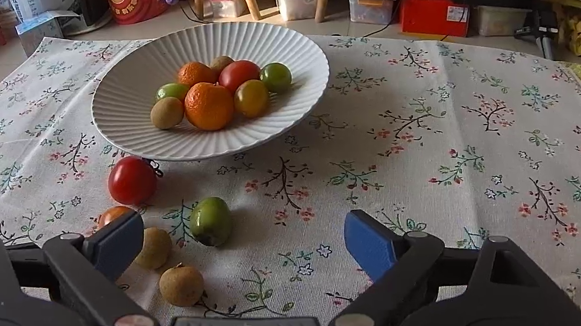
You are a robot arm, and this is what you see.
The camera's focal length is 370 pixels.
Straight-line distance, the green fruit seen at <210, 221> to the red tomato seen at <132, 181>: 7.2 cm.
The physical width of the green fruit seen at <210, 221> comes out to 2.7 cm.
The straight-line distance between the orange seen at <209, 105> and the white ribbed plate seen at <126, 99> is 8.9 cm.
